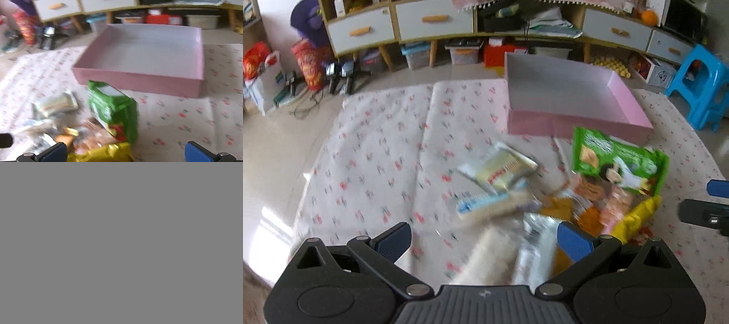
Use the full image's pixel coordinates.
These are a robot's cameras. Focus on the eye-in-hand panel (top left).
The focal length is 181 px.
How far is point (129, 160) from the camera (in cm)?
21.1
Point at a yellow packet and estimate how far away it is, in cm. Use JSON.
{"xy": [99, 161], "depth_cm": 20.4}
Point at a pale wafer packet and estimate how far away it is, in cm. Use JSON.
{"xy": [56, 104], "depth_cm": 33.2}
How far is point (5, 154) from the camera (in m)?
0.291
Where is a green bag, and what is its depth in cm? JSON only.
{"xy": [113, 110], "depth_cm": 19.9}
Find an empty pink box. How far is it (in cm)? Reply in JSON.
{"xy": [145, 57], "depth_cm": 41.5}
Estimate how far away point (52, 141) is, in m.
0.258
